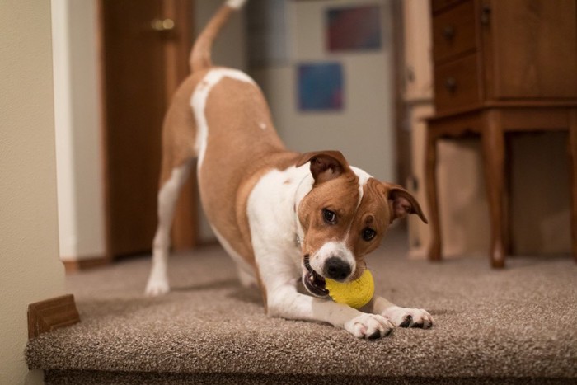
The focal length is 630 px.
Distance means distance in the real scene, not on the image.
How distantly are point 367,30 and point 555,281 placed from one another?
4.58m

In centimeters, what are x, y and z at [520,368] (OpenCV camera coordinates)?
(56, 42, 150)

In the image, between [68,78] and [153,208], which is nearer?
[68,78]

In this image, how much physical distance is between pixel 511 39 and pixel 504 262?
1001mm

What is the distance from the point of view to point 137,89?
4.41 metres

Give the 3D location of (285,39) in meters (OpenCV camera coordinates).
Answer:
(-0.03, -1.60, 6.57)

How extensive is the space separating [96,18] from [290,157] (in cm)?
230

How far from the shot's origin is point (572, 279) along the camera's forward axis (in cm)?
234

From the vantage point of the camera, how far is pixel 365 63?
649cm

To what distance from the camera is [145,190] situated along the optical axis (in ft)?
14.8

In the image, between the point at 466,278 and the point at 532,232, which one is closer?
the point at 466,278

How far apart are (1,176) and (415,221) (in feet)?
7.90

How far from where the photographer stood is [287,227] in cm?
192

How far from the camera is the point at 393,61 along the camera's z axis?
6.48 m

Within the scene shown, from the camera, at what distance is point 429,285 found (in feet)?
7.95

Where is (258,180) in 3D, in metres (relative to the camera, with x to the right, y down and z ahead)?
(-0.10, -0.04, 2.14)

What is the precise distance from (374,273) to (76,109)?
6.61 feet

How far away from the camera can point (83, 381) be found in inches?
70.9

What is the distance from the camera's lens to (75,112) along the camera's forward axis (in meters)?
3.67

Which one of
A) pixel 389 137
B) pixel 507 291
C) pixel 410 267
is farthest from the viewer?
pixel 389 137

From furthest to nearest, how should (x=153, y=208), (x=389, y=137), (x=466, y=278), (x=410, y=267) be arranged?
(x=389, y=137) > (x=153, y=208) > (x=410, y=267) > (x=466, y=278)

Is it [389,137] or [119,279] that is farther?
[389,137]

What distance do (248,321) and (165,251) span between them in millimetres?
1069
